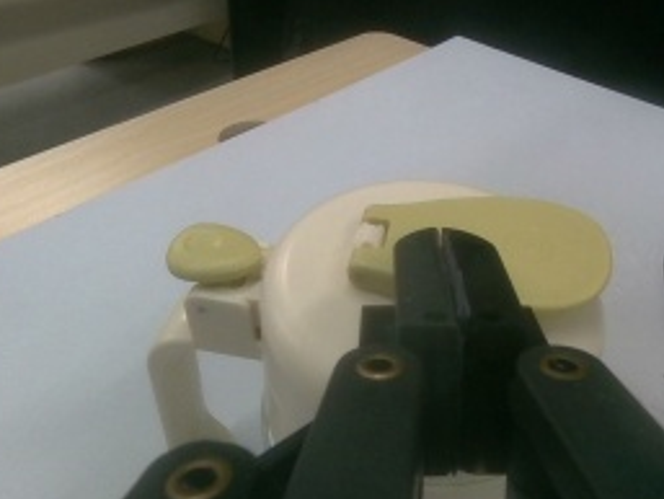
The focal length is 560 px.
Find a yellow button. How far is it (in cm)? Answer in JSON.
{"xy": [215, 257], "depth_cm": 13.1}
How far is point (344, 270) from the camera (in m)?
0.112
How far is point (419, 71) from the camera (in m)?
0.484
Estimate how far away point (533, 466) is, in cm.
6.9
